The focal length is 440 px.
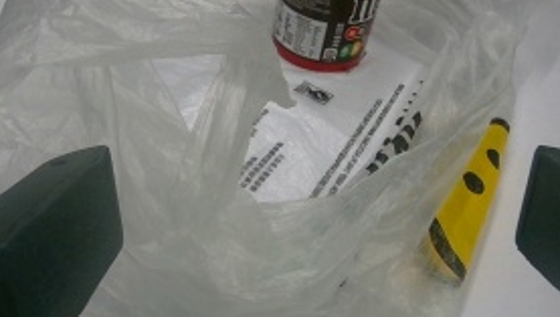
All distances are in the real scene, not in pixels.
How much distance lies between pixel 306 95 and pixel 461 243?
0.131 meters

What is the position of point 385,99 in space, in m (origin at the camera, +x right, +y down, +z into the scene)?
(0.067, -0.037, 0.279)

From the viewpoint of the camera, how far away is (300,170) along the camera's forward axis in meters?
0.228

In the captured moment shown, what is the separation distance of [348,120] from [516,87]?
5.65 inches

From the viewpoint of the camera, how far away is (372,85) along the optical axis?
28.7cm

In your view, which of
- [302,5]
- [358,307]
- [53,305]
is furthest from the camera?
[302,5]

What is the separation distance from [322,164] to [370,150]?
1.26 inches

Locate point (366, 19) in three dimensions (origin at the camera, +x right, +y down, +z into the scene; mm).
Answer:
(53, -85, 271)

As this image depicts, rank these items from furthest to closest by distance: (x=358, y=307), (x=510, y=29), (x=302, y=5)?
(x=510, y=29) > (x=302, y=5) > (x=358, y=307)

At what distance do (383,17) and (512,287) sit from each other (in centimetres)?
21.6

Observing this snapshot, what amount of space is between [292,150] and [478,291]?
0.113 metres

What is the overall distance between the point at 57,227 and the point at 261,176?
154 millimetres

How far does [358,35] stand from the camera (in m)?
0.277

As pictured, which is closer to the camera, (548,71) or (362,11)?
(362,11)

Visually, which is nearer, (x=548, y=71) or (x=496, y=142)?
(x=496, y=142)

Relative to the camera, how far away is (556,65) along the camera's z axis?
34.1cm

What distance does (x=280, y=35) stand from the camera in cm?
28.6

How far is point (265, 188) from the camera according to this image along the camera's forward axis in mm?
216

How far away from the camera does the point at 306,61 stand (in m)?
0.283

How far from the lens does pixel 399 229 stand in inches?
6.54

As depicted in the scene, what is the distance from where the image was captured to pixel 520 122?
286 mm

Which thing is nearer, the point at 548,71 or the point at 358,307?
the point at 358,307

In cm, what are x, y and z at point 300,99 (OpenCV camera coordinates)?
(1.2, -3.5, 26.7)
